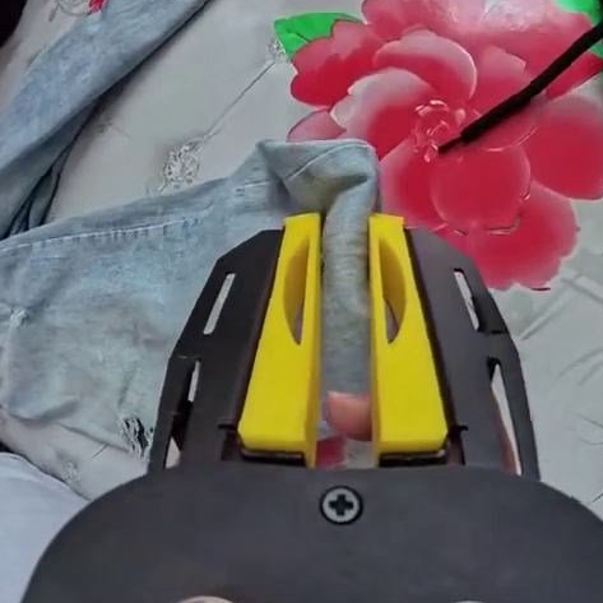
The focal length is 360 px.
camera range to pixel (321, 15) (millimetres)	179
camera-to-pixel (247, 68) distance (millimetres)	203
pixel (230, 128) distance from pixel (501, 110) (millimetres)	167
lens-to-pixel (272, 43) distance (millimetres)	194
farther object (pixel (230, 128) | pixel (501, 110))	pixel (230, 128)
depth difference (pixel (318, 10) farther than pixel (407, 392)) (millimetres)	109
